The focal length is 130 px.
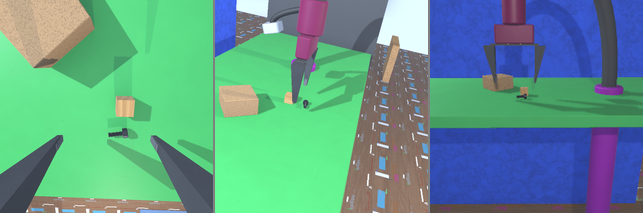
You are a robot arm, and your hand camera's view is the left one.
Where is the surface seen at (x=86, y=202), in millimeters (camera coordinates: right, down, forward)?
(-226, 1072, 1429)

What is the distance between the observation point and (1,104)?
0.645 ft

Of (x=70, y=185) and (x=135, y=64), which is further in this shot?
(x=70, y=185)

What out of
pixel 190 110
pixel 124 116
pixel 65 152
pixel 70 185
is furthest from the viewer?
pixel 70 185

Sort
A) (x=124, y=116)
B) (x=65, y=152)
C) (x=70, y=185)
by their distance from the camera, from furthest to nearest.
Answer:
(x=70, y=185) → (x=65, y=152) → (x=124, y=116)

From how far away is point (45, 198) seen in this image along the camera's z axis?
1.414 meters

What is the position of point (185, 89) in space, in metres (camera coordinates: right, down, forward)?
(0.114, -0.024, 0.186)

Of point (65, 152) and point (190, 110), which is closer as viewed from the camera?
point (190, 110)

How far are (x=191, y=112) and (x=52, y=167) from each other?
251mm

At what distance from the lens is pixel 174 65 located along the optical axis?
17.6cm

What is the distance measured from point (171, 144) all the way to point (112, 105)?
0.395 ft

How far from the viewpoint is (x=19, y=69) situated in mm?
180

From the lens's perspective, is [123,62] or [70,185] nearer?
[123,62]

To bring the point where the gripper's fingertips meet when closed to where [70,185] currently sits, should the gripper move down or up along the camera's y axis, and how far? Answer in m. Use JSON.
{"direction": "down", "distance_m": 0.110}

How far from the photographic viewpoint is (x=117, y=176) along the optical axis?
0.236 m

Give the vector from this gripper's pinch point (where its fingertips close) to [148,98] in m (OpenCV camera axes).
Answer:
(0.061, -0.050, 0.031)

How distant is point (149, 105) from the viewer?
7.62 inches

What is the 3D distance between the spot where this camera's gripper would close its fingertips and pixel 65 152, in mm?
101

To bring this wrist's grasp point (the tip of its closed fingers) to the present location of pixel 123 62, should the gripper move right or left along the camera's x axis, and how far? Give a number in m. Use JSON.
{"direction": "right", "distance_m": 0.023}

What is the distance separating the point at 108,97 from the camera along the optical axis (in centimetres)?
19.1

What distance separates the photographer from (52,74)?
0.182 m

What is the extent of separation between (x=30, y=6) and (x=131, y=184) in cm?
29.4

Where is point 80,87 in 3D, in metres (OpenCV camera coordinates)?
(-0.038, -0.028, 0.187)

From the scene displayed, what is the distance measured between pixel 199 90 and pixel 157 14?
11.8 cm

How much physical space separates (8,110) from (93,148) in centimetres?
14.6

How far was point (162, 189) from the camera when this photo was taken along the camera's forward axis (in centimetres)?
24.4

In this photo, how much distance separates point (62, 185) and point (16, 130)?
0.132m
